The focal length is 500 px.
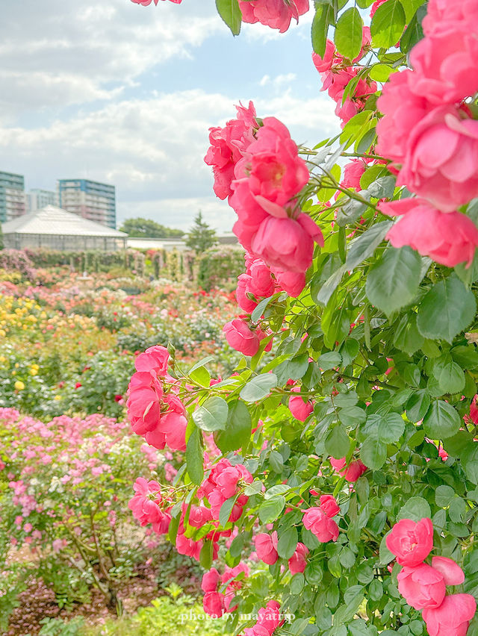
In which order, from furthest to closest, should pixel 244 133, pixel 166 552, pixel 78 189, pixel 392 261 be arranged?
pixel 78 189 > pixel 166 552 > pixel 244 133 > pixel 392 261

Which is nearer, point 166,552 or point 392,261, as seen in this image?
point 392,261

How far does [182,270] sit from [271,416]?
16031mm

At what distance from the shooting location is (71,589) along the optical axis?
109 inches

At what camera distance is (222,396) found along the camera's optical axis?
63 cm

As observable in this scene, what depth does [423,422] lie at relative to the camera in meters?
0.61

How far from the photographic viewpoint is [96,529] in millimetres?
2898

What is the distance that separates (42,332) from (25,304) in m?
0.75

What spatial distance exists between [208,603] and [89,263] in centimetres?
1856

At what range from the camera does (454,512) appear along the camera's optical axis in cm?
63

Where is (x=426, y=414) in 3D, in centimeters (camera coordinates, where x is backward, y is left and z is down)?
(-60, -23, 12)

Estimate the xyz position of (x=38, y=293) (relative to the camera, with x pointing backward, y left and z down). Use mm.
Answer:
(-8781, 3536, -428)

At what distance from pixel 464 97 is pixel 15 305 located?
25.5 ft

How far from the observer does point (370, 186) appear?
0.56 m

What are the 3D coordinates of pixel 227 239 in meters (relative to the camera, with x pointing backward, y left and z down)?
(-25.69, 0.60, -4.03)

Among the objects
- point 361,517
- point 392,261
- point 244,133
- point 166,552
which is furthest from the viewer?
point 166,552

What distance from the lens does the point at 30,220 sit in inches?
870

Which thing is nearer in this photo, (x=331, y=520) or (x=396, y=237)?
(x=396, y=237)

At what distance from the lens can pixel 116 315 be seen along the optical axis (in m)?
6.89

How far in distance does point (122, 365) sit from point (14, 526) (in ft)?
6.84

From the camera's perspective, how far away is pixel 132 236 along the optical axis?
135 feet

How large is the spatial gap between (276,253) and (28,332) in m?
6.40

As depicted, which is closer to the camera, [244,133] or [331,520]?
[244,133]
